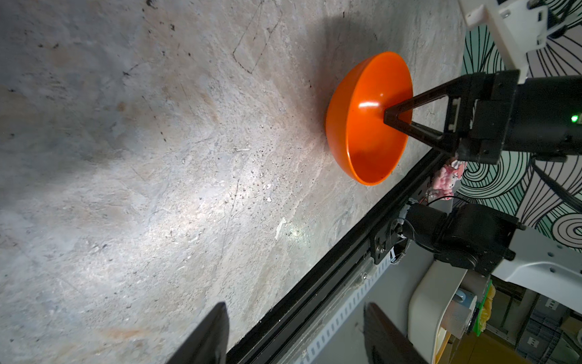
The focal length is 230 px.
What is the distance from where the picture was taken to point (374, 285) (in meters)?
0.41

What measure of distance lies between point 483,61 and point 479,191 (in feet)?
1.00

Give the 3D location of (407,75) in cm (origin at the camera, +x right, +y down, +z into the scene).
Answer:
(11.3, -9.6, 21.8)

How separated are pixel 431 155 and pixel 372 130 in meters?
0.30

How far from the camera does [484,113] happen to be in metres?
0.18

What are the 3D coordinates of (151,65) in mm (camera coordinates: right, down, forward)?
(-83, -65, 138)

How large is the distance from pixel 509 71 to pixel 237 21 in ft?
0.67

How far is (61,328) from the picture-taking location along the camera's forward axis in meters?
0.14

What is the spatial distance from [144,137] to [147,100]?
0.069 ft

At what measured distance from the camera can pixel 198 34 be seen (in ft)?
0.49

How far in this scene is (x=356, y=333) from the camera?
0.41 metres

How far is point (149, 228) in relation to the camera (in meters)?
0.16

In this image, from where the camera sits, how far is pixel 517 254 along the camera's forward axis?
27.6 cm

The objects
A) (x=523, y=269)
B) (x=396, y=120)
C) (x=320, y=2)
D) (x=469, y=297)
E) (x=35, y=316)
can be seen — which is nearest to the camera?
(x=35, y=316)

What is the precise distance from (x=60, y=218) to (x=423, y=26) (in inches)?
17.22

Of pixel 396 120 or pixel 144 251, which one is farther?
pixel 396 120

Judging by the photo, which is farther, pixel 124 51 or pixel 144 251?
pixel 144 251

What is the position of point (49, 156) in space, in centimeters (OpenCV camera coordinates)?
(-12.5, -1.2, 12.0)

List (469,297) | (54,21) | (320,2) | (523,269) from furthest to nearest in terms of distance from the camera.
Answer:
(469,297) > (523,269) > (320,2) > (54,21)

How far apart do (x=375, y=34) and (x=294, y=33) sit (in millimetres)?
122

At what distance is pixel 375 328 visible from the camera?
3.11 inches

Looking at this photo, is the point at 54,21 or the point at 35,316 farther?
the point at 35,316

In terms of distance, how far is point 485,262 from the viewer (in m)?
0.30
